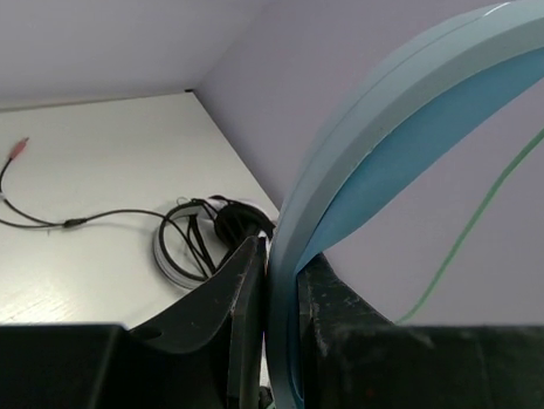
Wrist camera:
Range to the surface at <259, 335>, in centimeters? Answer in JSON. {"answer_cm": 12.2}
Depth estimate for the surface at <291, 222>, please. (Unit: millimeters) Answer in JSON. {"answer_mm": 115}
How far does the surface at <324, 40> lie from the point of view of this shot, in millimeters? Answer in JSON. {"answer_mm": 835}
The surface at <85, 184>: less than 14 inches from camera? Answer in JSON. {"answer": false}
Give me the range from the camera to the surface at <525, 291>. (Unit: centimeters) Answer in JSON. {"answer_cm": 75.1}
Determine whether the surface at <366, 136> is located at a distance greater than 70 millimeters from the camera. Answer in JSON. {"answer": true}
